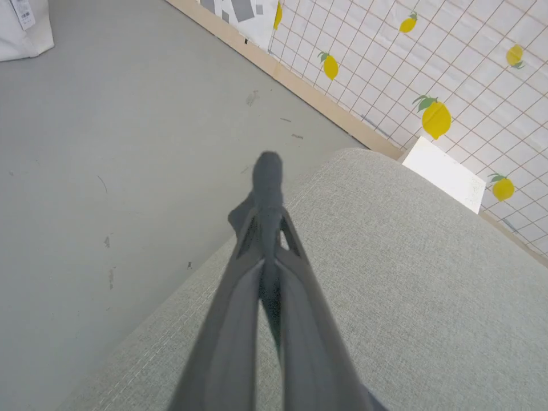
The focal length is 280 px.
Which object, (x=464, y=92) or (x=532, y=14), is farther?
(x=464, y=92)

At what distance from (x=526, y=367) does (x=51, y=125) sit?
41.43 inches

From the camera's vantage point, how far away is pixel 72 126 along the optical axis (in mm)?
746

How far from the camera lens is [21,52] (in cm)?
79.6

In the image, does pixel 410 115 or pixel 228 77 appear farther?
pixel 228 77

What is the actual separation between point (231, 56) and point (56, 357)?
107.0 cm

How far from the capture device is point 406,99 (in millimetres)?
804

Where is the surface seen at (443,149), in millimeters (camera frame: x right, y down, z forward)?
(487, -163, 827)

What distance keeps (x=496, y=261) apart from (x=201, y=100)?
2.843 ft

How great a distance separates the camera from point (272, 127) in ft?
3.037

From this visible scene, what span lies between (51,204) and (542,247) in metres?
1.312

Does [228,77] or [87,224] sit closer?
[87,224]

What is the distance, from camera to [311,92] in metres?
0.976

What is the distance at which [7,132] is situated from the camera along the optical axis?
695mm

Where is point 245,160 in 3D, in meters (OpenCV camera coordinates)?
(-0.086, -0.135, 0.824)

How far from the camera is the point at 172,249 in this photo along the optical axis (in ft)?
2.124

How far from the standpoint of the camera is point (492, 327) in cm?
28.6
